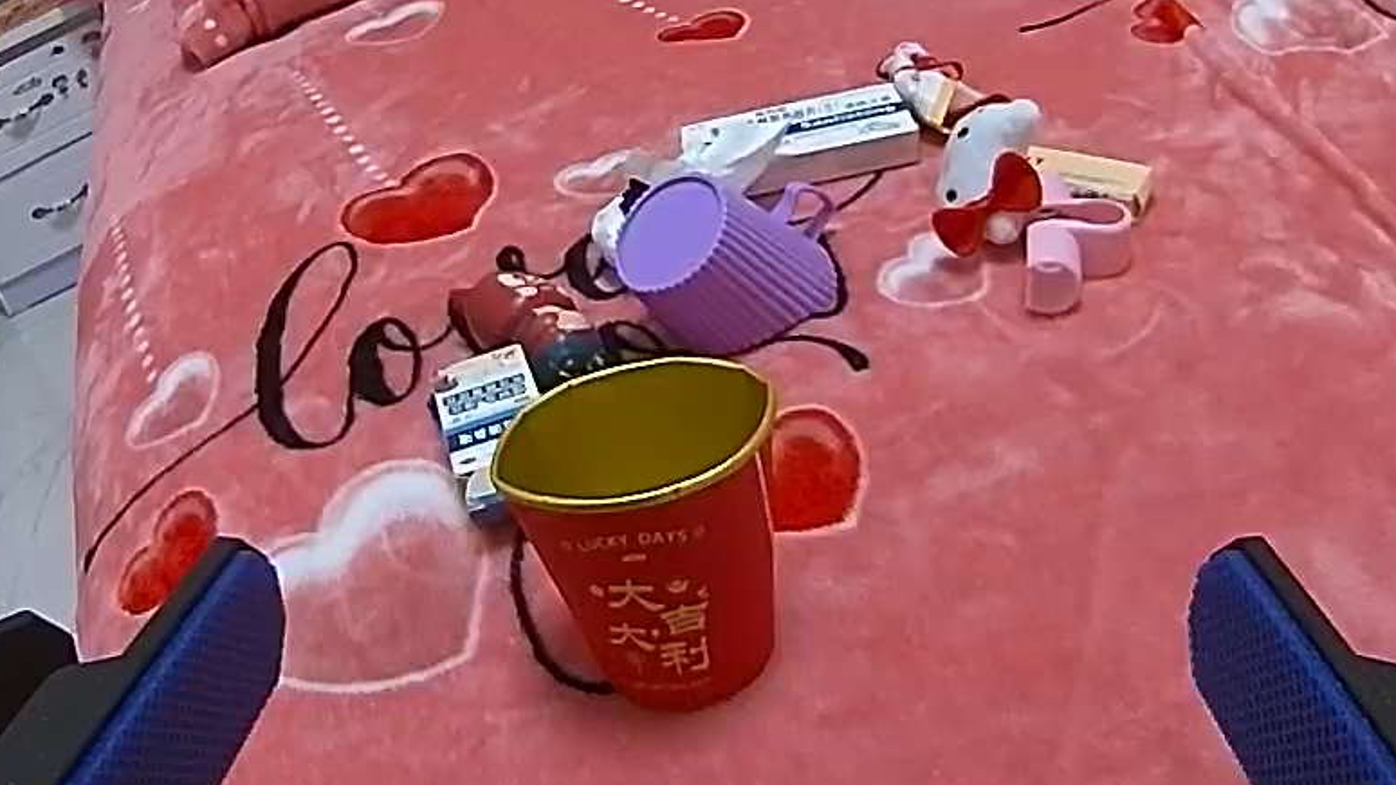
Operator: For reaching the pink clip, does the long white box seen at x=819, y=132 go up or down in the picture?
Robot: Down
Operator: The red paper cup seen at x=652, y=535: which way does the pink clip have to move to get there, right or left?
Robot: Left
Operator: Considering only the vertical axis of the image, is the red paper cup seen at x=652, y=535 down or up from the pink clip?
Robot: Down
